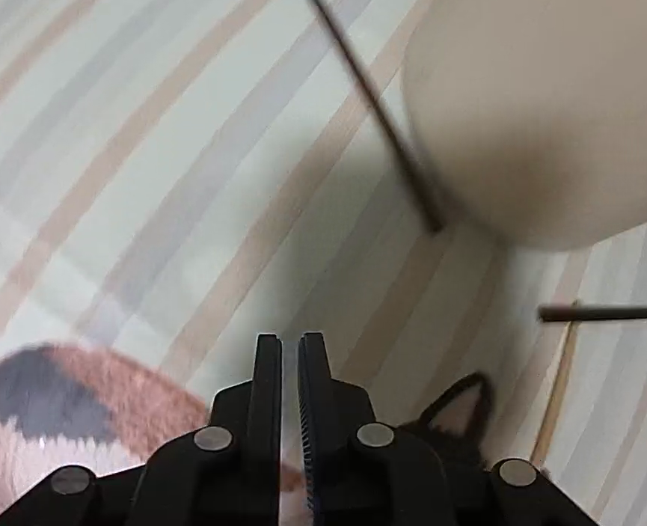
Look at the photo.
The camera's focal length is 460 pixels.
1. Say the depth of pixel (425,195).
20.8 cm
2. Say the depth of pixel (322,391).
9.3 cm
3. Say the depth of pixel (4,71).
17.4 cm
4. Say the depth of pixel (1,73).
17.4 cm
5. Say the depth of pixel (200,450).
6.9 cm
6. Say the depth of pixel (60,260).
16.9 cm
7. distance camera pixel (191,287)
17.9 cm
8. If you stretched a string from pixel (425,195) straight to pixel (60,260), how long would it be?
16.9 cm
